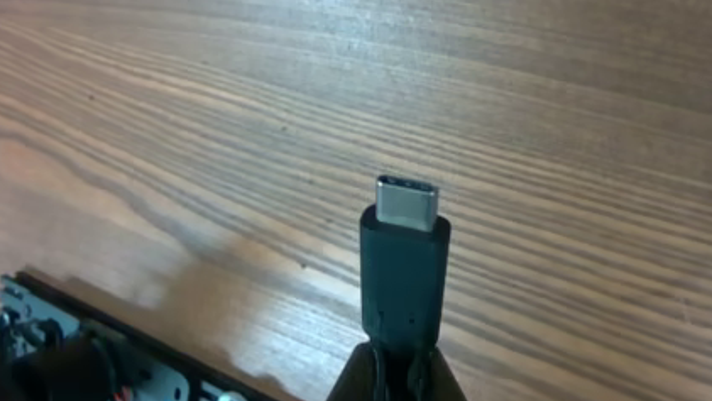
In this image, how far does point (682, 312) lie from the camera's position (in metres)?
0.289

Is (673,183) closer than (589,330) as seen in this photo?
Yes

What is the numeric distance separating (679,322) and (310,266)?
0.778ft

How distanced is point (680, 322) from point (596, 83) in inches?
5.48

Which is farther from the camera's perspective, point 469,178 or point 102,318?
point 102,318

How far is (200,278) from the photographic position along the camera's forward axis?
45.2 centimetres

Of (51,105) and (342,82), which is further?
(51,105)

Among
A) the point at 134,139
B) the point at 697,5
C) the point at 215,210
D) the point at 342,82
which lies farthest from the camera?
the point at 134,139

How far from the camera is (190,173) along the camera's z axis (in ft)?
1.458

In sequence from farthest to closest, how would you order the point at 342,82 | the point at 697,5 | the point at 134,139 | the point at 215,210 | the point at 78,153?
the point at 78,153, the point at 134,139, the point at 215,210, the point at 342,82, the point at 697,5

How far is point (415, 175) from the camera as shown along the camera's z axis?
354mm

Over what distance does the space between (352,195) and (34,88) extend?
34.3 cm

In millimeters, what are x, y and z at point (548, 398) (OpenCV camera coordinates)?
(117, 120, 330)

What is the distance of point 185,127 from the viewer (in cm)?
44.2

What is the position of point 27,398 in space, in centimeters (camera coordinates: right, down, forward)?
(-22.6, 13.6, 40.4)

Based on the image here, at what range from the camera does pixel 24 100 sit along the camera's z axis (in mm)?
531

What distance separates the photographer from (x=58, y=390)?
1.380 feet

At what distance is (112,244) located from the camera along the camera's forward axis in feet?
1.625

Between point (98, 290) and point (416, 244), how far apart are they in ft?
1.621

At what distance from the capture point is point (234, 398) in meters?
0.421

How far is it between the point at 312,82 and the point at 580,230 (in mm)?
203

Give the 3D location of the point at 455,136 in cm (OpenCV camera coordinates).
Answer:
(6.3, -4.0, 33.8)

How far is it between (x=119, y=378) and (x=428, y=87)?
337mm
